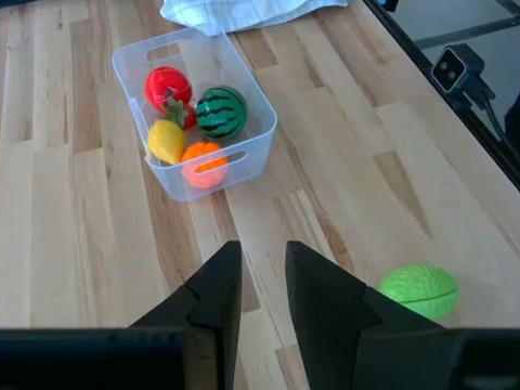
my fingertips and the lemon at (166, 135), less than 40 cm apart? yes
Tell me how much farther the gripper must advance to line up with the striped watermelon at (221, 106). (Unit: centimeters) 31.1
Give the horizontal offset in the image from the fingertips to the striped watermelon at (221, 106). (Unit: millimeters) left 30
